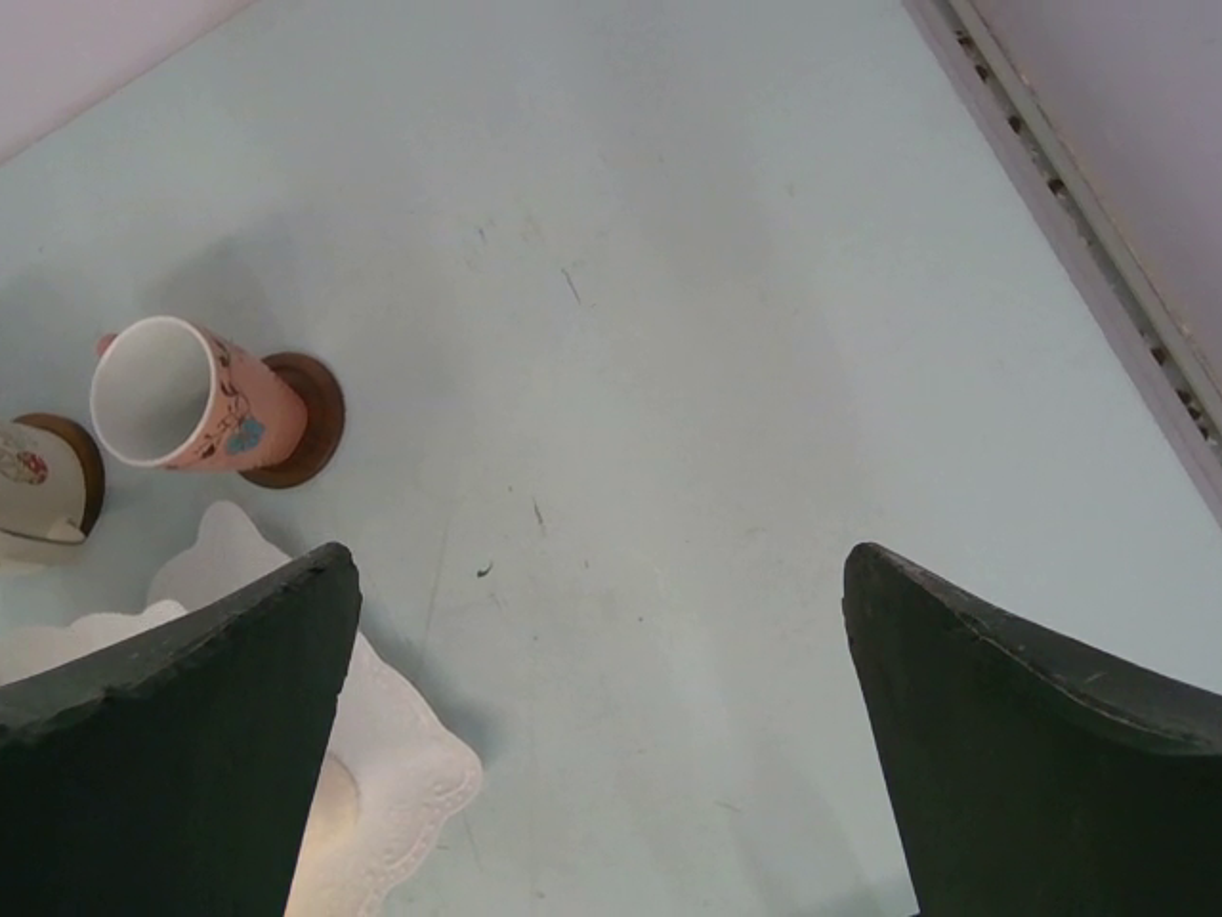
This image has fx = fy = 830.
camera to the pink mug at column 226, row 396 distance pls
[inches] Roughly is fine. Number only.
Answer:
17
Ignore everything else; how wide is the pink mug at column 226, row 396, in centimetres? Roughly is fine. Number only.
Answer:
7
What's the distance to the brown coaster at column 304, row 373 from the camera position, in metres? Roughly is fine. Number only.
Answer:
0.53
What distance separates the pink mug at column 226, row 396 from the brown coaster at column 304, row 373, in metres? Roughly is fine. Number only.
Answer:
0.10
